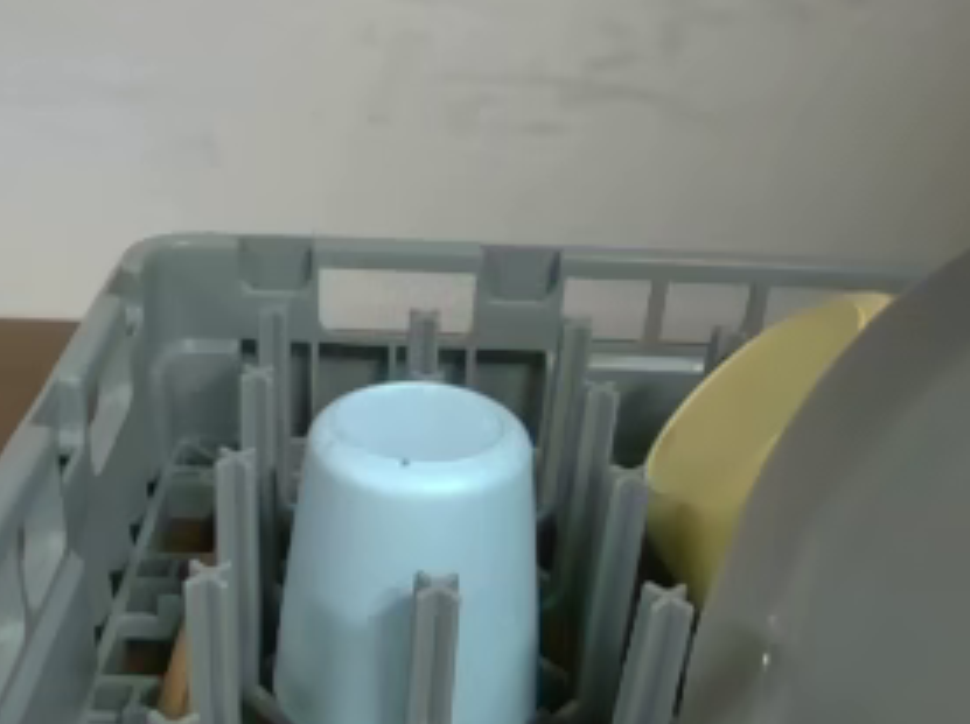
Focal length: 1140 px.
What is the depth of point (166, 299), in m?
0.450
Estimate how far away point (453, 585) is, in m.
0.275
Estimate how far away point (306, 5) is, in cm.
55.3
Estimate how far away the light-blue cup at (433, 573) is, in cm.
30.2
